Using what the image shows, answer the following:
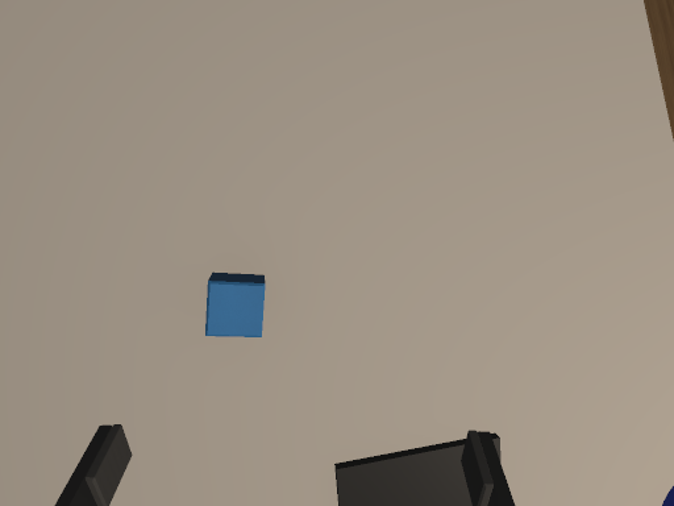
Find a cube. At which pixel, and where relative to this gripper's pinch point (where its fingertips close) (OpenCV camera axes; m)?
(234, 305), offset (-0.039, -0.024, 0.100)

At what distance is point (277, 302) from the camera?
0.246m

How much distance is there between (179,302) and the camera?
0.236 m

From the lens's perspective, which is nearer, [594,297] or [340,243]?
[340,243]

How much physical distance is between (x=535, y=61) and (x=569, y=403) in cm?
21.7

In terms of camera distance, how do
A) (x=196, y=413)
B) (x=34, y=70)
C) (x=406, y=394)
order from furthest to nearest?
(x=406, y=394)
(x=196, y=413)
(x=34, y=70)

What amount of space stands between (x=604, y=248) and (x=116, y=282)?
0.291m

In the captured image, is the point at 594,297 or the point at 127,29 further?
the point at 594,297

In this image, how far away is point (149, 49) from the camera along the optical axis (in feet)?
0.718

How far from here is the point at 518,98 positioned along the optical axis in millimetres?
258

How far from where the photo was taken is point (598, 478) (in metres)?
0.302

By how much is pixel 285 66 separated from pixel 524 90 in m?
0.140

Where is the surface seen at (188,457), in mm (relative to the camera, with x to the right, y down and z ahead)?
(-83, 115, 248)

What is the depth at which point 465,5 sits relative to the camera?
245mm

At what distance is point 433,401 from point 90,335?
19.9cm

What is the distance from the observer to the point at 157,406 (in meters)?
0.241

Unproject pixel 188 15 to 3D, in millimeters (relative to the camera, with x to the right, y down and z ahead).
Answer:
(-74, -119, 220)

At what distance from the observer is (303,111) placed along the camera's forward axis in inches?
9.30
